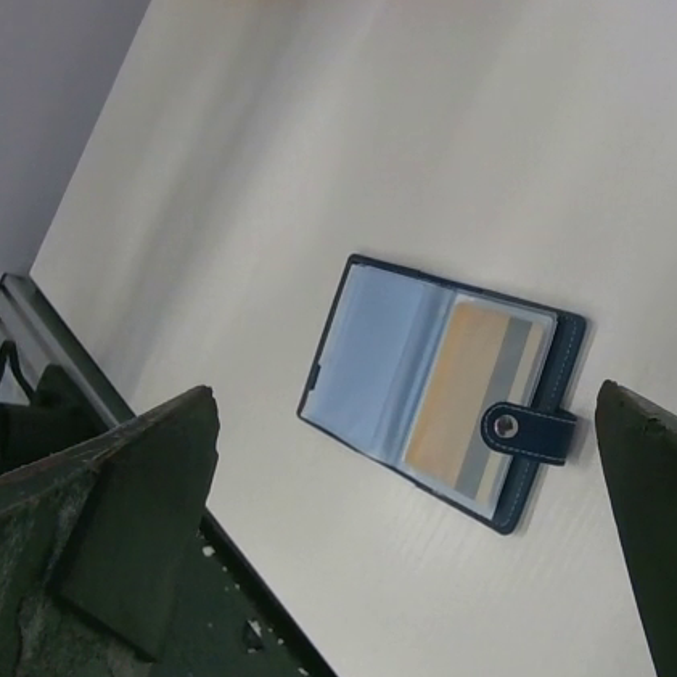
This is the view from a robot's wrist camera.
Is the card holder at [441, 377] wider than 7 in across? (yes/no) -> no
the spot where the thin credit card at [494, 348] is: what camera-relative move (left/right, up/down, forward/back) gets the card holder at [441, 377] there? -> right 1.0 in, up 0.6 in, back 0.6 in
